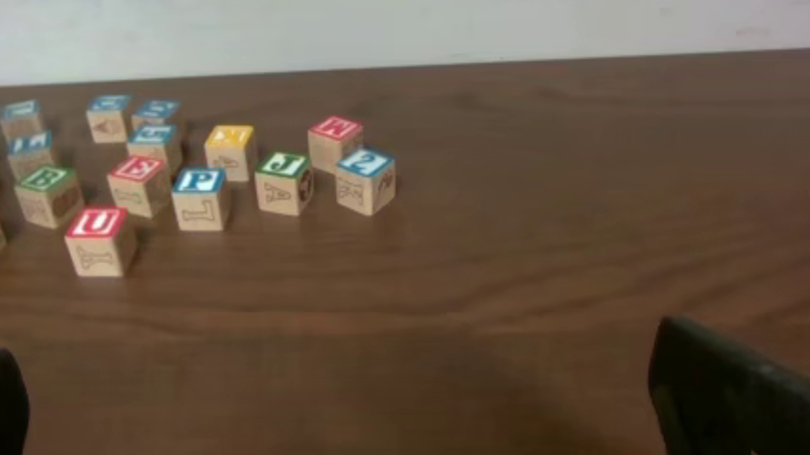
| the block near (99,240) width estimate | 1.6 inches |
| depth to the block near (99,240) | 14.1 inches |
